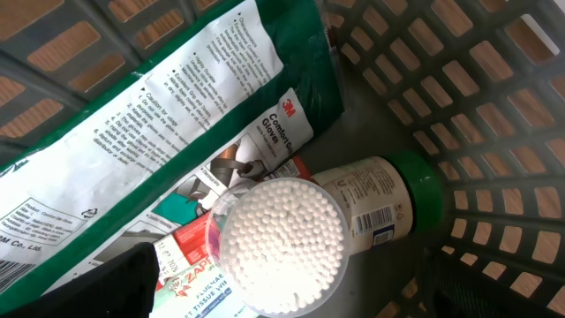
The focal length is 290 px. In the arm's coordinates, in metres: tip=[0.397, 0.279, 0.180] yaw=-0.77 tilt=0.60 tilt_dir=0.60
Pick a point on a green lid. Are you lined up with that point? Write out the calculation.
Green lid: pixel (415, 170)
Going straight down, the gripper lands at: (265, 234)
Offset right in the picture ≈ 0.112 m
Offset up in the picture ≈ 0.041 m
Picture right, in the arm's axes = (cos(yaw), sin(yaw)) = (cos(-0.77), sin(-0.77)) = (0.718, -0.696)
Picture up, in the arm's axes = (-sin(yaw), cos(yaw)) = (0.696, 0.718)
Move = offset right × picture right + offset up × picture up = 0.112 × (0.718, -0.696) + 0.041 × (0.696, 0.718) = (0.109, -0.049) m
Target = tip + move = (0.397, 0.279) + (0.109, -0.049) = (0.506, 0.230) m
Length of the move = √(0.109² + (-0.049)²) = 0.120 m
Lined up (within 0.02 m)? 0.120 ≥ 0.02, so no
